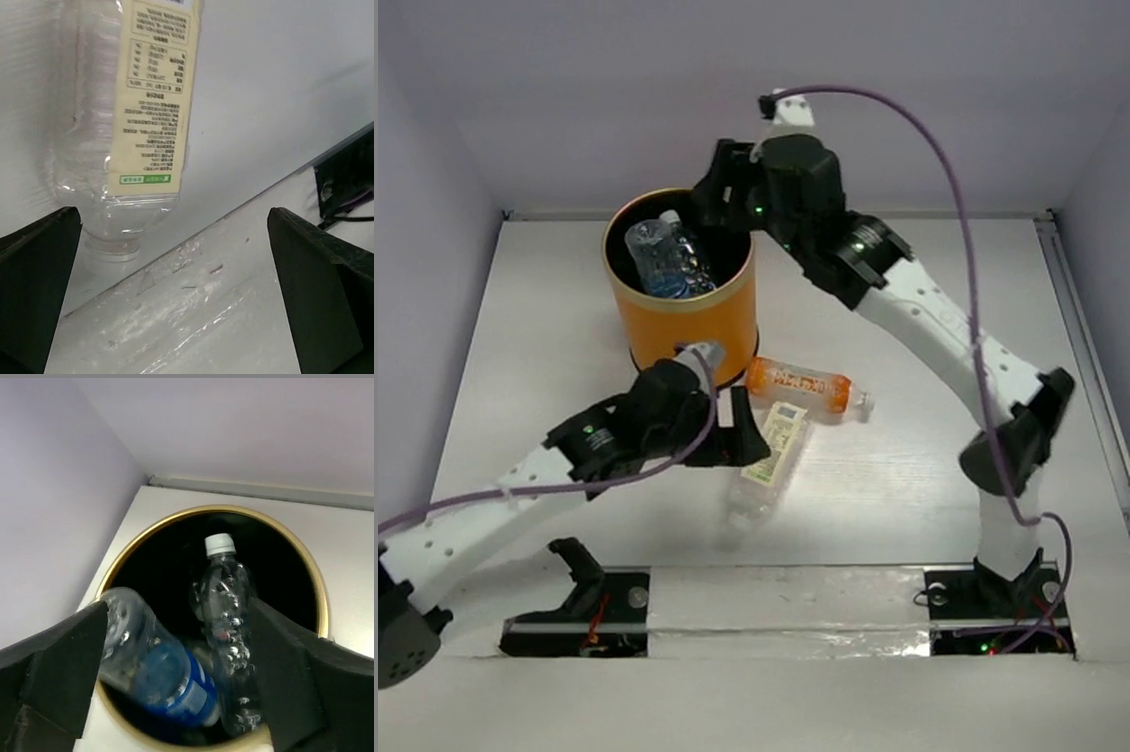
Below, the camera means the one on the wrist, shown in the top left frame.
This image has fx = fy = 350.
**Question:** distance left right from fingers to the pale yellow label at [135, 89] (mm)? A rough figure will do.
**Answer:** Approximately 23 millimetres left.

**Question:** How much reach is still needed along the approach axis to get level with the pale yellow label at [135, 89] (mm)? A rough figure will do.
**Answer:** Looks like 83 millimetres.

